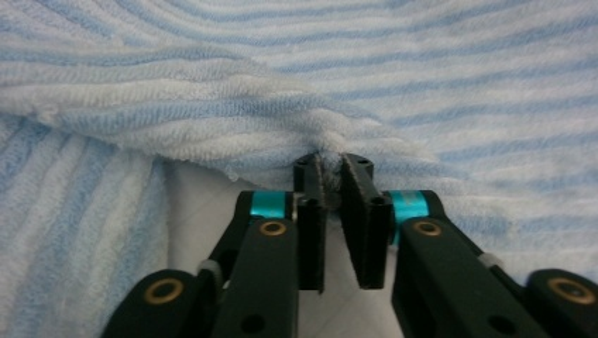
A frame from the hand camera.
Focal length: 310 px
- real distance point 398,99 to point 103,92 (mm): 134
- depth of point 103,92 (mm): 122
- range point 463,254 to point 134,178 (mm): 108
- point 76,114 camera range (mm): 115
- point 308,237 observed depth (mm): 78
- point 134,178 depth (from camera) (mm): 113
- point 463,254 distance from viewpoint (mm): 59
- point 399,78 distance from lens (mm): 161
